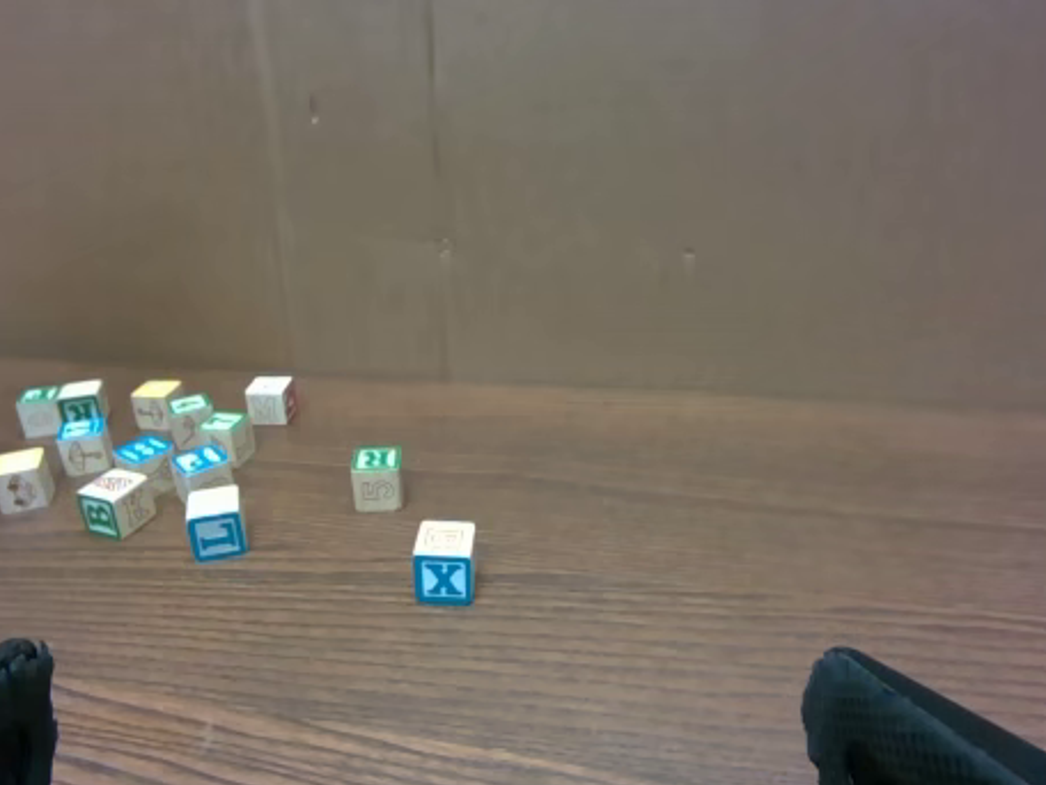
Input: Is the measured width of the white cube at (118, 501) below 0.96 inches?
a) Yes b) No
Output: b
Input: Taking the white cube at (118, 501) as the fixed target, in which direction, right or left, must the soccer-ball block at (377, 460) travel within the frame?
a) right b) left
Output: b
